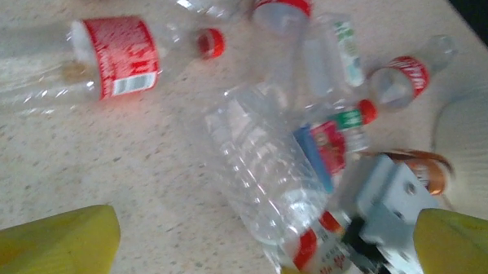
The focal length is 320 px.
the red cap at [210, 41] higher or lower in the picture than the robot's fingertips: higher
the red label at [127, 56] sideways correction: left by 10 cm
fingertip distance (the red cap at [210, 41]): 24 cm
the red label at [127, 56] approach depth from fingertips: 16 cm
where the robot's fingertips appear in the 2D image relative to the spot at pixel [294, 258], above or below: above
